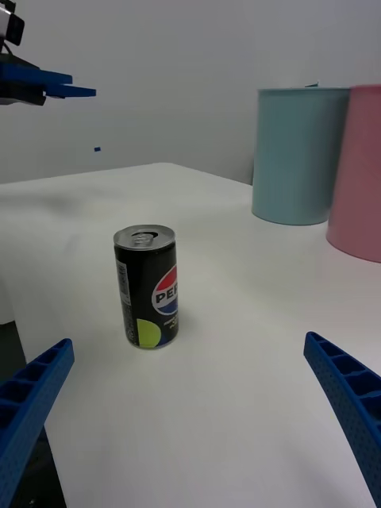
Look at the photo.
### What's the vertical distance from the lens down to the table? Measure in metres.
The camera is at 0.203 meters.

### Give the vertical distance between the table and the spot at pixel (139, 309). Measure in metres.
It's 0.045 meters up.

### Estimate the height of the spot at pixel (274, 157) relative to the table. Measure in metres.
Its height is 0.116 meters.

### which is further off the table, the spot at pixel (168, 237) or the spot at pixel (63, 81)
It's the spot at pixel (63, 81).

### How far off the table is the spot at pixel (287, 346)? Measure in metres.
It's 0.000 meters up.

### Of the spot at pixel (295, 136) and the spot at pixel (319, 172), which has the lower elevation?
The spot at pixel (319, 172) is lower.

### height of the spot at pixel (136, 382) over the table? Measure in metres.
It's 0.000 meters up.

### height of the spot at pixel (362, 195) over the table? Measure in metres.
Its height is 0.087 meters.

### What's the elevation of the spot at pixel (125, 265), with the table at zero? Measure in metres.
It's 0.085 meters up.

